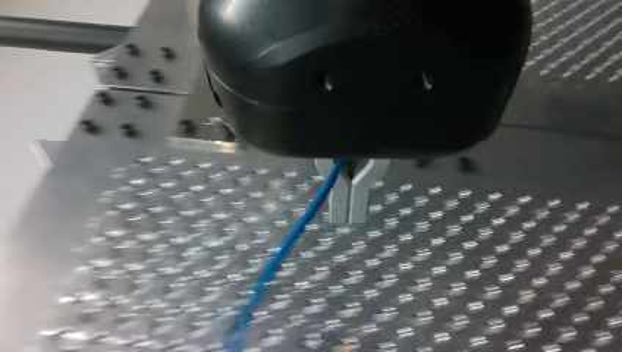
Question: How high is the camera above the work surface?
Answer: 0.240 metres

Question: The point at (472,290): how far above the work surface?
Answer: 0.000 metres

